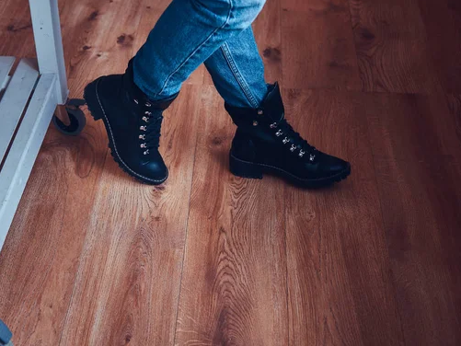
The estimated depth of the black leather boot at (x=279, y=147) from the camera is 2.18m.
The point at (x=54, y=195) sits 2.16m from the camera.
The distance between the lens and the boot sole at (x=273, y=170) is 2.23m.
